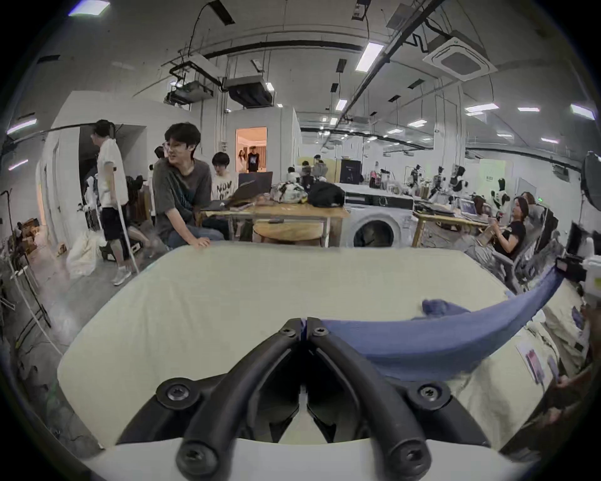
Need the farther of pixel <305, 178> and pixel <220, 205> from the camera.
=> Probably pixel <305, 178>.
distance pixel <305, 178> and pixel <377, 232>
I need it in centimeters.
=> 142 cm
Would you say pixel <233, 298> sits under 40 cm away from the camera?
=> Nope
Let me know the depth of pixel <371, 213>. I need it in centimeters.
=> Roughly 124 cm.
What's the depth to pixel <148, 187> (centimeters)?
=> Somewhere near 271 cm.
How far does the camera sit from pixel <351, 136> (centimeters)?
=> Pixel <351, 136> sits about 690 cm away.
